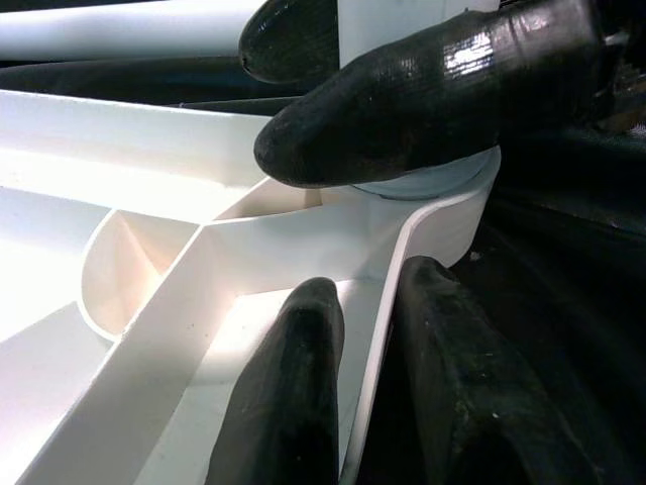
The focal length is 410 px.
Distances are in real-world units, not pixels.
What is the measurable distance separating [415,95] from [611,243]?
9.5 cm

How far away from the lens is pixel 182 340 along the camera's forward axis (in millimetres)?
119

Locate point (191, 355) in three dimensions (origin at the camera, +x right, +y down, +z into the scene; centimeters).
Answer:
(-4.0, 3.4, 12.4)

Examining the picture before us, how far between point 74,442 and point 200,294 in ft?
0.168

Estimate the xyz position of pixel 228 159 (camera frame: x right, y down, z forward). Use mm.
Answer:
(-38, -34, 166)

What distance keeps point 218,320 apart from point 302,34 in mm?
90

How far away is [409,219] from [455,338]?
44mm

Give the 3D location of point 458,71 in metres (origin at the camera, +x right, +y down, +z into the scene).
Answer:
(0.023, -0.030, 0.070)

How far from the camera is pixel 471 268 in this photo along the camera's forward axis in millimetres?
134

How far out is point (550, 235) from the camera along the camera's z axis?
135mm

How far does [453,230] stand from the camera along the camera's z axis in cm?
11.6

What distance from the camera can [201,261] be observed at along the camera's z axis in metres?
0.124

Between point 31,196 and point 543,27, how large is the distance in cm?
17.5

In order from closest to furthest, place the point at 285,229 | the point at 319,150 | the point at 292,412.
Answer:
the point at 292,412, the point at 319,150, the point at 285,229

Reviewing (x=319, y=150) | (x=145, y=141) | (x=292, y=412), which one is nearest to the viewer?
(x=292, y=412)

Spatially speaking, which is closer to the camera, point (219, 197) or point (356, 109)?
point (356, 109)

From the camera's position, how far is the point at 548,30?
7.0 cm

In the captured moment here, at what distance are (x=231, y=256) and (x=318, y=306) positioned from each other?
0.062 metres

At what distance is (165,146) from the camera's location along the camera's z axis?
17.2 cm

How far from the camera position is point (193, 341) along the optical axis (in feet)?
0.408

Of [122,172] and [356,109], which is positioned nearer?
[356,109]

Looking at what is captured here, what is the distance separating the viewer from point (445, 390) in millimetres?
60

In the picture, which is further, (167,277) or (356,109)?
(167,277)
